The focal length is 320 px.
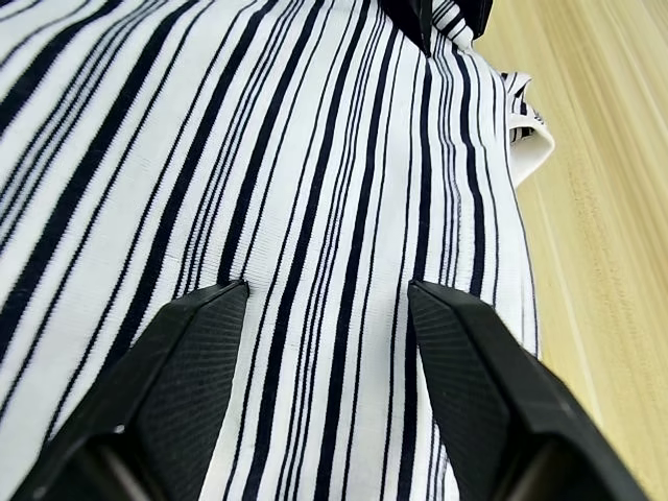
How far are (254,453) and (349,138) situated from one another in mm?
115

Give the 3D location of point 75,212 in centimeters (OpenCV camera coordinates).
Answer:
(-7.3, -1.6, 9.0)

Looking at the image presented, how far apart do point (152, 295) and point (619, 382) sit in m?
0.205

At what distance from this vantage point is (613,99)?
23.8cm

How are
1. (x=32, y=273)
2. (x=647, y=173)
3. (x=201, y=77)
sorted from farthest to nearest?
1. (x=647, y=173)
2. (x=201, y=77)
3. (x=32, y=273)

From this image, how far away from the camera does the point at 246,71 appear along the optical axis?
0.122 metres

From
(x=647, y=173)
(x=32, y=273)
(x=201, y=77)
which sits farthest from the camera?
(x=647, y=173)

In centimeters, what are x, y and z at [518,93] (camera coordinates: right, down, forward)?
(10.2, -9.6, 17.3)

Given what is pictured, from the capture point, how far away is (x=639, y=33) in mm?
312

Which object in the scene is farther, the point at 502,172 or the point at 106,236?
the point at 502,172

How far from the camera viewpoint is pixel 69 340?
0.082 metres

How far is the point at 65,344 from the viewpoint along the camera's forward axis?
8.1 cm

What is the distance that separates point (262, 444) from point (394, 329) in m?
0.053

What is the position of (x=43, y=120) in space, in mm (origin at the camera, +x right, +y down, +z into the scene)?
(-86, -44, 92)

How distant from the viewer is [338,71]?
5.42 inches

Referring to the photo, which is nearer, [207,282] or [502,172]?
[207,282]

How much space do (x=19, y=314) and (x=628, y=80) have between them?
0.410 metres

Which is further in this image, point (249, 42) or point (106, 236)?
point (249, 42)

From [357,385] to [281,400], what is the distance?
0.024 metres

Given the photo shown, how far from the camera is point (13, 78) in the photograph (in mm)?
91

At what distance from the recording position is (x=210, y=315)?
75mm

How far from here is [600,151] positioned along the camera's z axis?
20.9 cm
